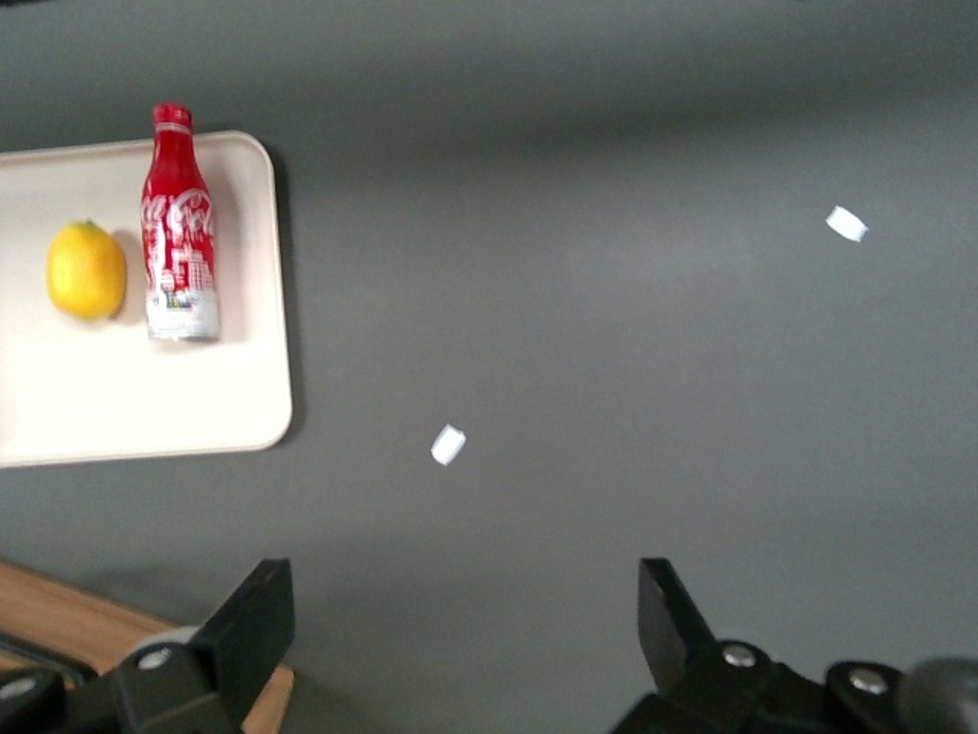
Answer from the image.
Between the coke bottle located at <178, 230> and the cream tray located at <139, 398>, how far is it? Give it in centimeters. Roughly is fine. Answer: 15
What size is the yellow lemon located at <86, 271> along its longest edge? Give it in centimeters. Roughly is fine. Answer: 8
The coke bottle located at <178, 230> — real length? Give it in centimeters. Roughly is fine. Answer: 19
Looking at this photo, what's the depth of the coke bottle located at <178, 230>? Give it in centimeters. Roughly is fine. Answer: 46
